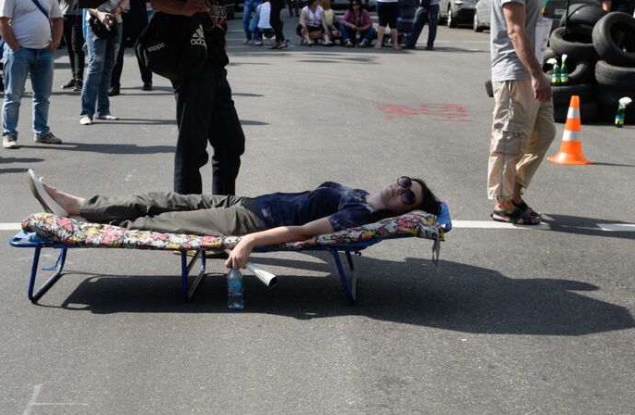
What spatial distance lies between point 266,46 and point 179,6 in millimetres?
22957

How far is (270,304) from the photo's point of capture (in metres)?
6.73

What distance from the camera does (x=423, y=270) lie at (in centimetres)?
753

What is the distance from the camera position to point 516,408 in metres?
5.12

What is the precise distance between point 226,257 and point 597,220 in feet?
11.2

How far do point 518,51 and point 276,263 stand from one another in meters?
2.16

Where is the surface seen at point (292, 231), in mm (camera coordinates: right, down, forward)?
(-126, 116, 6580)

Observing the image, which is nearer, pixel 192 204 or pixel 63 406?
pixel 63 406

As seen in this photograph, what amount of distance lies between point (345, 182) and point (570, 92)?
4827 millimetres

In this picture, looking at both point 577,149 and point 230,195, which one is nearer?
point 230,195

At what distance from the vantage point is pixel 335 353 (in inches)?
231

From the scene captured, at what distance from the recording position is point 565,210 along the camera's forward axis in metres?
9.53

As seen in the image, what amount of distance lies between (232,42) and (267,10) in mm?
3200

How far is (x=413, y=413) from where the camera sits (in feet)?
16.5

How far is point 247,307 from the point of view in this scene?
667cm

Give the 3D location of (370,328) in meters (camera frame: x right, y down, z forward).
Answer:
(0.25, 0.56, 6.29)

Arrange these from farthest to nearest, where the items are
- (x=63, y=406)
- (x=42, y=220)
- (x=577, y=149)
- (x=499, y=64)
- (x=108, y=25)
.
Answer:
(x=108, y=25) → (x=577, y=149) → (x=499, y=64) → (x=42, y=220) → (x=63, y=406)

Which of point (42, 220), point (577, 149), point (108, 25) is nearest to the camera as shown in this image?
point (42, 220)

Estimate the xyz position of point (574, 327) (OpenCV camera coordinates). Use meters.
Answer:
(1.20, 0.56, 6.40)

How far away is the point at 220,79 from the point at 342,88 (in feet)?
37.8

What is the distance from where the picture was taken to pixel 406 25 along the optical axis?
95.7 ft

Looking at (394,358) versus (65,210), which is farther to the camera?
(65,210)

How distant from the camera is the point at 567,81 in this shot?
588 inches
